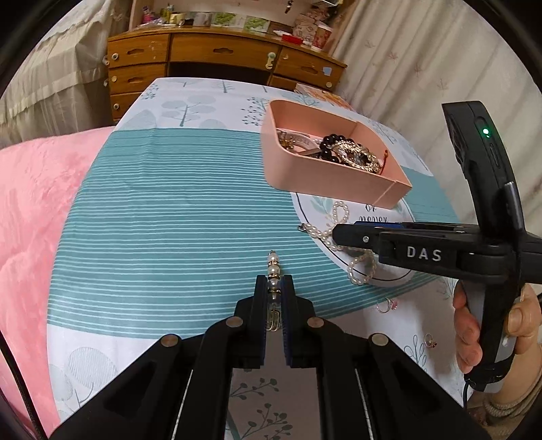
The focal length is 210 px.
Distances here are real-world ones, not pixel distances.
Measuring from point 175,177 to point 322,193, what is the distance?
0.149 meters

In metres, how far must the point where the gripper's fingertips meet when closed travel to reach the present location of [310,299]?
0.044

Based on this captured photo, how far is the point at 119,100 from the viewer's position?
0.703 metres

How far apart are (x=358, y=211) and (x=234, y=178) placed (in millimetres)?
142

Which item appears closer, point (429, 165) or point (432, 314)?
point (432, 314)

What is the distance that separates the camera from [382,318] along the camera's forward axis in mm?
160

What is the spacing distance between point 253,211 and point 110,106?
1.182 metres

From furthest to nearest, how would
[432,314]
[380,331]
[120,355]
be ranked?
[432,314] > [380,331] > [120,355]

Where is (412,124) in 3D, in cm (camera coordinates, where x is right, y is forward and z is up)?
(49.5, 52.6, 36.5)

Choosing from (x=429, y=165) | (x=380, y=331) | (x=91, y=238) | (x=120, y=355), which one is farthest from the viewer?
(x=429, y=165)

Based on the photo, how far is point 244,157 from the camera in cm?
21.8

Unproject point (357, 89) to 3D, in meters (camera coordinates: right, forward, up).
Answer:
(0.423, 0.770, 0.675)

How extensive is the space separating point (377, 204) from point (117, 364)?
0.307 metres

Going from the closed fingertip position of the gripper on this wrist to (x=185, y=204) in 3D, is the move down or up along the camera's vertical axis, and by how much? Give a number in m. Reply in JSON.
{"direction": "up", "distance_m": 0.056}

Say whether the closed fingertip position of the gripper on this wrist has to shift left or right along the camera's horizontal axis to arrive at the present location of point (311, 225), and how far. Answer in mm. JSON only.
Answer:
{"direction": "right", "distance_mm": 40}

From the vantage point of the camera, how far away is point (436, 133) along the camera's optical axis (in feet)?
1.408

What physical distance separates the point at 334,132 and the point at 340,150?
4.9 centimetres

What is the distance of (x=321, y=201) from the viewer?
21.4 cm

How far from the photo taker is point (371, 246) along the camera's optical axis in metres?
0.143

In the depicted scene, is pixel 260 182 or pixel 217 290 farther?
pixel 260 182

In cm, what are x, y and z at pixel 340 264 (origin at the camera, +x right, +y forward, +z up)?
(6.4, 17.9, -3.2)

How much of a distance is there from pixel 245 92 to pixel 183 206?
28.2 centimetres

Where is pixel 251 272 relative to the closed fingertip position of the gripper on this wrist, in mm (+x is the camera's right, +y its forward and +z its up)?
(-13, 22, 3)

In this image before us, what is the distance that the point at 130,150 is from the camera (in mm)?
181

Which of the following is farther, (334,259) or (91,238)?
(334,259)

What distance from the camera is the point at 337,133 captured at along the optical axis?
0.284 meters

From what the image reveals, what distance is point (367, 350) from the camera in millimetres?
63
